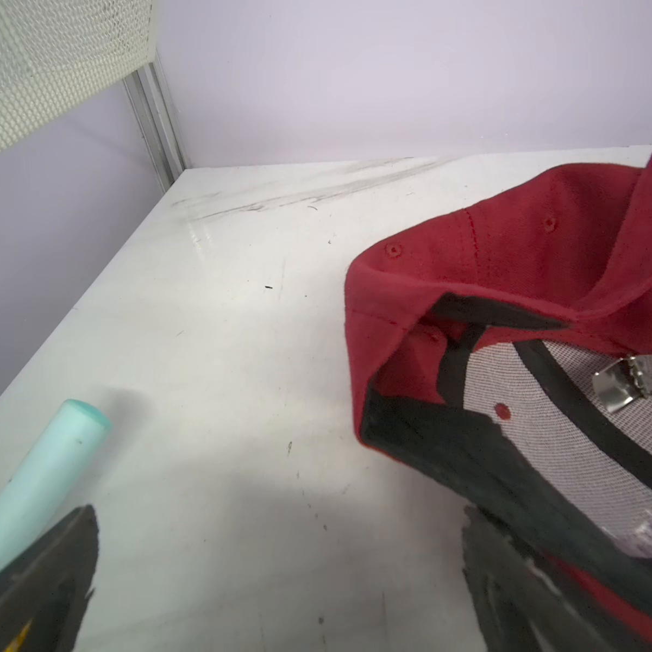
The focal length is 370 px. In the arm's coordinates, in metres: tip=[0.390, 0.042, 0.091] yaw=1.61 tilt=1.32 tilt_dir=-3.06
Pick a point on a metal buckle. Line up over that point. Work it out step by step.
Metal buckle: pixel (638, 376)
Going straight down, the gripper lands at: (311, 604)
Offset right in the image ≈ 0.150 m
Offset up in the image ≈ 0.066 m
Image right, in the arm's axes = (cos(yaw), sin(yaw)) = (cos(1.61), sin(1.61)) = (-0.039, 0.999)
Image up, in the arm's axes = (-sin(yaw), cos(yaw)) = (-0.999, -0.039)
Move = offset right · image right + offset up · image up = 0.150 · (-0.039, 0.999) + 0.066 · (-0.999, -0.039) = (-0.072, 0.147) m
New position = tip + move = (0.390, 0.042) + (-0.072, 0.147) = (0.318, 0.189) m
Length of the move = √((-0.072)² + 0.147²) = 0.164 m
Lined up before moving (within 0.02 m)? 0.164 ≥ 0.02, so no
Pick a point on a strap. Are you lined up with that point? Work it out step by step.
Strap: pixel (631, 456)
Going straight down, the gripper lands at: (311, 604)
Offset right in the image ≈ 0.139 m
Offset up in the image ≈ 0.043 m
Image right, in the arm's axes = (cos(yaw), sin(yaw)) = (cos(1.61), sin(1.61)) = (-0.039, 0.999)
Image up, in the arm's axes = (-sin(yaw), cos(yaw)) = (-0.999, -0.039)
Move = offset right · image right + offset up · image up = 0.139 · (-0.039, 0.999) + 0.043 · (-0.999, -0.039) = (-0.048, 0.137) m
New position = tip + move = (0.390, 0.042) + (-0.048, 0.137) = (0.342, 0.179) m
Length of the move = √((-0.048)² + 0.137²) = 0.145 m
Lined up (within 0.02 m)? 0.145 ≥ 0.02, so no
